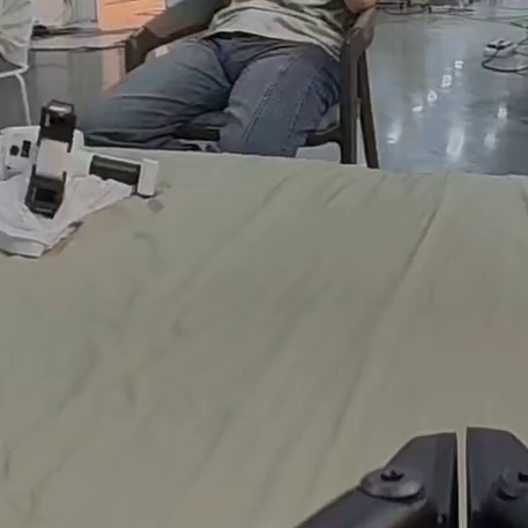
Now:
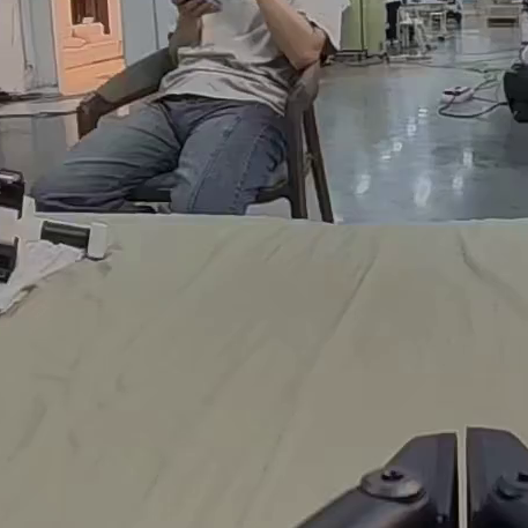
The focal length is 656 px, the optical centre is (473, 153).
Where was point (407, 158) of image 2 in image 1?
[442, 110]
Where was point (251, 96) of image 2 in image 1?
[305, 37]
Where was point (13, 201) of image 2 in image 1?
[63, 134]
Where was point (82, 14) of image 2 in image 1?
out of view
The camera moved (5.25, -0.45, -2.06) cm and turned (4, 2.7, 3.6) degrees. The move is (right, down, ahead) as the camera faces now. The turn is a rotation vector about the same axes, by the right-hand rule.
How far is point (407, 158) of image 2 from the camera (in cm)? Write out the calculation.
Same point in image 1: (442, 110)
Lens distortion: small
Corrected for the turn = (442, 110) rotated by (-4, -2.7, -3.6) degrees = (410, 159)
Disparity in x = 410 - 407 = 3 px, too small to triangulate
Depth ≈ 357.3 cm
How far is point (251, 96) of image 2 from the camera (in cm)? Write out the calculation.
Same point in image 1: (305, 37)
Lens distortion: too large to triangulate
Depth ≈ 151.8 cm
